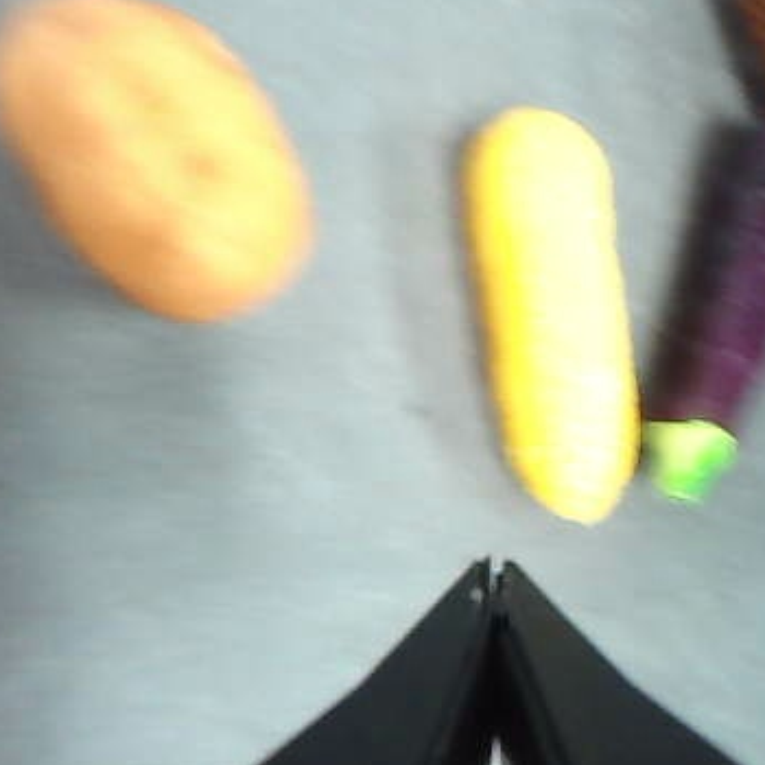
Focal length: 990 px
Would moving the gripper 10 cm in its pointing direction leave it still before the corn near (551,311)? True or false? true
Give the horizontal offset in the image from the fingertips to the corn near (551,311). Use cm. right 1.8 cm
